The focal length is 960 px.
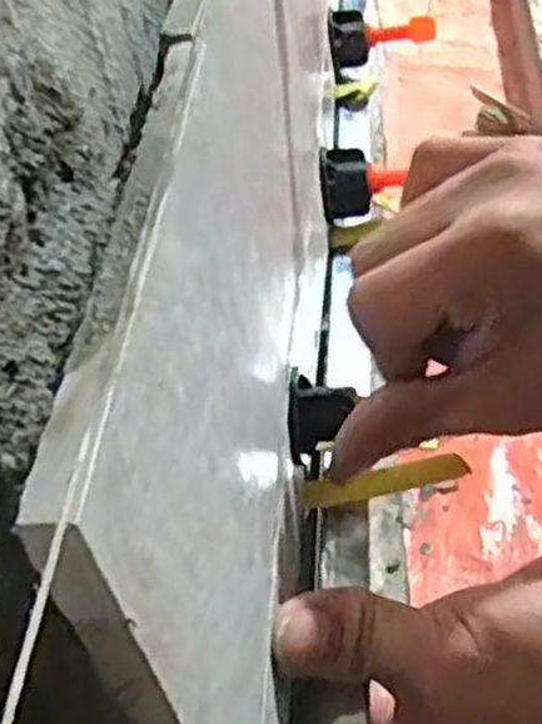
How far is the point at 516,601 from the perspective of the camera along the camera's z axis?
0.241 meters

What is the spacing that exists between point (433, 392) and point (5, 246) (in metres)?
0.139

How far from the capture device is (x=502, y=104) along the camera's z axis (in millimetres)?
1191

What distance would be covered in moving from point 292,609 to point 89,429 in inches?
5.08

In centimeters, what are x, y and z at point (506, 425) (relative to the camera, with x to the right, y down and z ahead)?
(7.0, 1.9, 27.7)

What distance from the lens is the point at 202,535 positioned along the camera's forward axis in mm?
190

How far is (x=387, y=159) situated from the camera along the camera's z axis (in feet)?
4.183

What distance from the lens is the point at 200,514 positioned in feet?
0.624

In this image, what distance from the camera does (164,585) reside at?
0.529ft

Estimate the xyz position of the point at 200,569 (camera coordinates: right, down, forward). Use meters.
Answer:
(-0.013, 0.041, 0.188)

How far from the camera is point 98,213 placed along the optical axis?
0.210m

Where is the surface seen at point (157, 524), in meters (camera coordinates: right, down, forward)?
(-0.018, 0.027, 0.161)

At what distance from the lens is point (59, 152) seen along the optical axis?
20.9 centimetres

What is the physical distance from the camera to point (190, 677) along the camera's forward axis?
0.171 meters
